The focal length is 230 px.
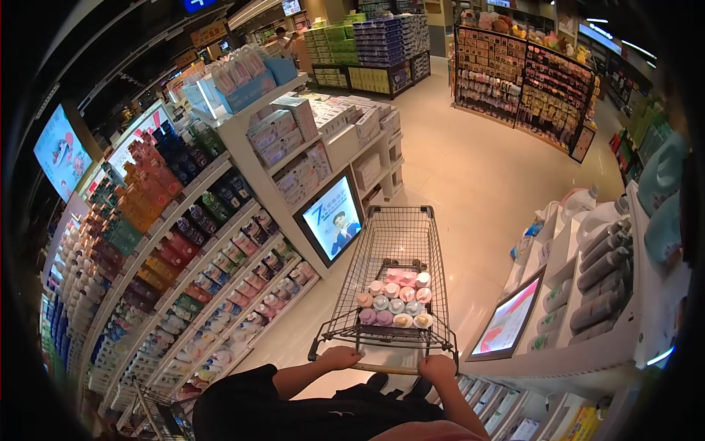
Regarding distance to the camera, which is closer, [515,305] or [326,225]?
[515,305]

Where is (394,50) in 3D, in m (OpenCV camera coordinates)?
(0.742, -2.995, 3.357)

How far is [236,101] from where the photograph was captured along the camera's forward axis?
0.74 metres

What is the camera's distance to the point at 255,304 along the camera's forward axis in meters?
1.46

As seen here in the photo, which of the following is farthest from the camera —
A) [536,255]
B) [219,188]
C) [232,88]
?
[536,255]

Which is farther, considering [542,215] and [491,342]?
[542,215]

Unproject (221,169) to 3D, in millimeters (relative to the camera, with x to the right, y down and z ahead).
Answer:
(-587, -186, 854)

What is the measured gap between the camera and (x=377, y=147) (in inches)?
66.88

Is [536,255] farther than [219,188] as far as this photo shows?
Yes

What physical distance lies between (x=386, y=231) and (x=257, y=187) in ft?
2.77

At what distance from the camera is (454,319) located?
1.57 m

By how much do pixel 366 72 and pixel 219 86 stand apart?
4257mm

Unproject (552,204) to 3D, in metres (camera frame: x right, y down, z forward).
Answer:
(1.487, -0.050, 1.206)

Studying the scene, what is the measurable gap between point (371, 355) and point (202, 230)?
1.55m

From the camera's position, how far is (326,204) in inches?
59.01

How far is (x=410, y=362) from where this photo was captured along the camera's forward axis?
1.42 meters

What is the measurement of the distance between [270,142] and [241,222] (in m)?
0.46

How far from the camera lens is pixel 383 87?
158.98 inches

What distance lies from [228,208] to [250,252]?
338mm

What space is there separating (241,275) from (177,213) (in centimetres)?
65.2

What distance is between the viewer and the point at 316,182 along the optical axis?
132.1cm

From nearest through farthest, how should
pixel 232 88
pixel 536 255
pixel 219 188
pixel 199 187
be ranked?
pixel 232 88, pixel 199 187, pixel 219 188, pixel 536 255

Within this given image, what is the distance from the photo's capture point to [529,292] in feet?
2.88
